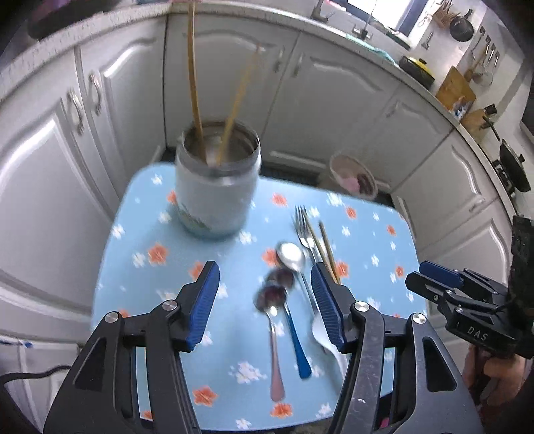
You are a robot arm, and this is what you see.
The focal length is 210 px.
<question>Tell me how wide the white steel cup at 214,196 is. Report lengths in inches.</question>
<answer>Approximately 3.4 inches.</answer>
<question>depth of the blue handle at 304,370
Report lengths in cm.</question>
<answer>Estimated at 21.2 centimeters.</answer>
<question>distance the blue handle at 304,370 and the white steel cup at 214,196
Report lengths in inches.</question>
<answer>Somewhere around 9.6 inches.</answer>
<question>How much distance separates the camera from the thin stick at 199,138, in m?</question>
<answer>The depth is 0.204 meters.</answer>
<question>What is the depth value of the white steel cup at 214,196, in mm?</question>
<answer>I'd say 199 millimeters.</answer>
